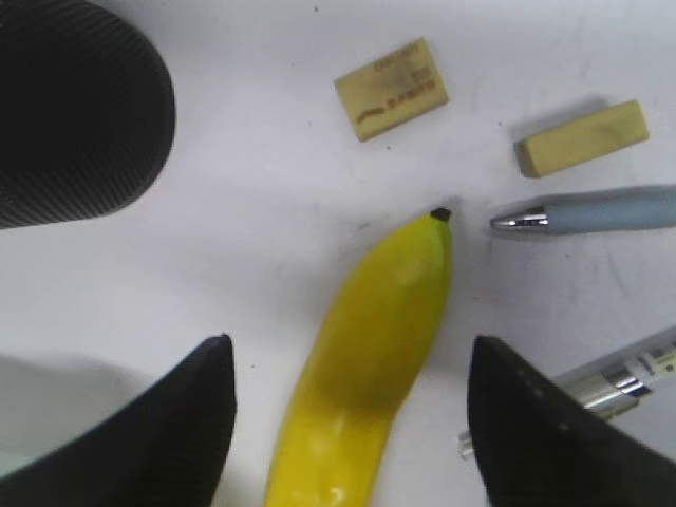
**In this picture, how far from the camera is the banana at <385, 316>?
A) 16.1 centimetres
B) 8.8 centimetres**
A

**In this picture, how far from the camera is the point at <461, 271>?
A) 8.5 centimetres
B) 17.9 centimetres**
B

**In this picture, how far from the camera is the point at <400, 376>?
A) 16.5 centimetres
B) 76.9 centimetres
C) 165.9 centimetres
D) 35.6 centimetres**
A

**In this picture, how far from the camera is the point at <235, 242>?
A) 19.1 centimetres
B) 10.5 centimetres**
A

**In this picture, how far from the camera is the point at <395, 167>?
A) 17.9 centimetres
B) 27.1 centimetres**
A

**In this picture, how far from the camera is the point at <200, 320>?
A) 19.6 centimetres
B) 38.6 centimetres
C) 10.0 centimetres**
A

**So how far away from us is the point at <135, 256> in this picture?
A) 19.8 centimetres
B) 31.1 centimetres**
A

